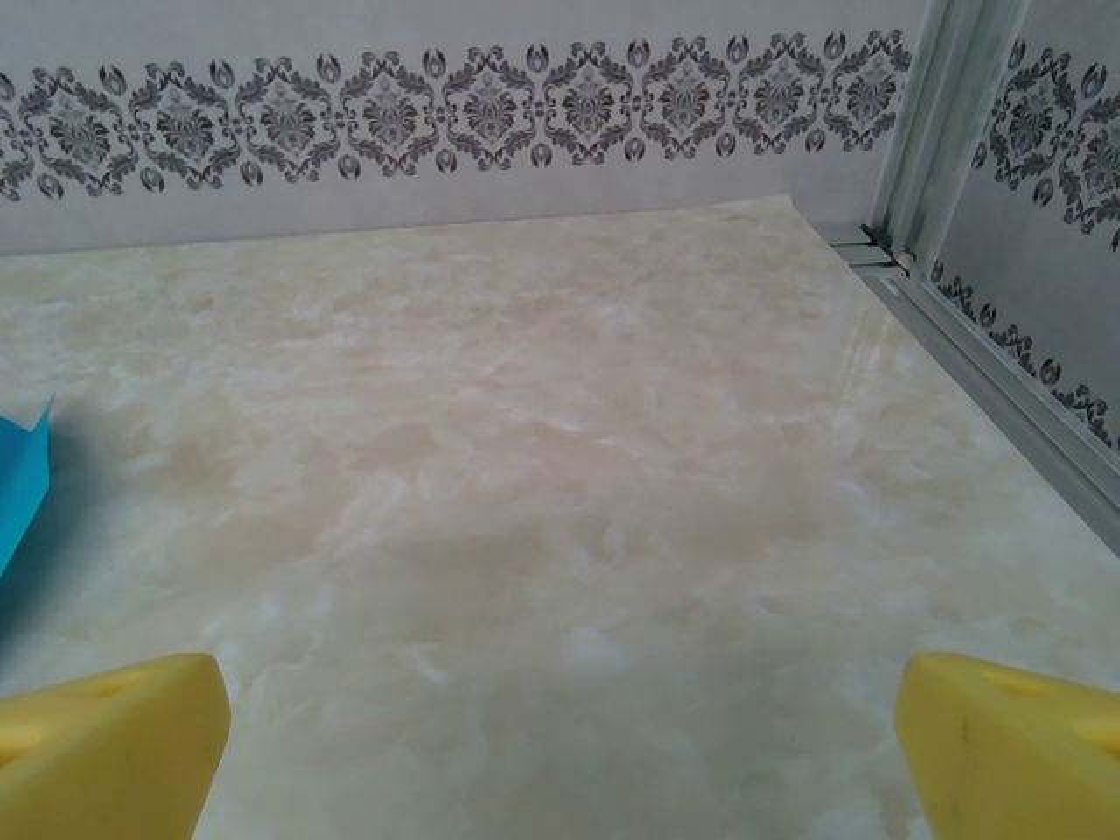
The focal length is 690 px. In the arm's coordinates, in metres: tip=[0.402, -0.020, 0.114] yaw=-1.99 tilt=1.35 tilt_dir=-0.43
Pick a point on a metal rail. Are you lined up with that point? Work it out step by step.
Metal rail: pixel (980, 378)
Spot straight below the gripper: below the picture
Gap right in the picture ≈ 0.217 m
Gap up in the picture ≈ 0.237 m
Picture right, in the arm's axes = (cos(yaw), sin(yaw)) = (cos(-1.99), sin(-1.99)) = (-0.407, -0.913)
Picture up, in the arm's axes = (-sin(yaw), cos(yaw)) = (0.913, -0.407)
Move = gap right × picture right + gap up × picture up = 0.217 × (-0.407, -0.913) + 0.237 × (0.913, -0.407) = (0.128, -0.295) m
Target = tip + move = (0.402, -0.020) + (0.128, -0.295) = (0.530, -0.315) m
Distance to move = √(0.128² + (-0.295)²) = 0.322 m
Lined up (within 0.02 m)? 0.322 ≥ 0.02, so no
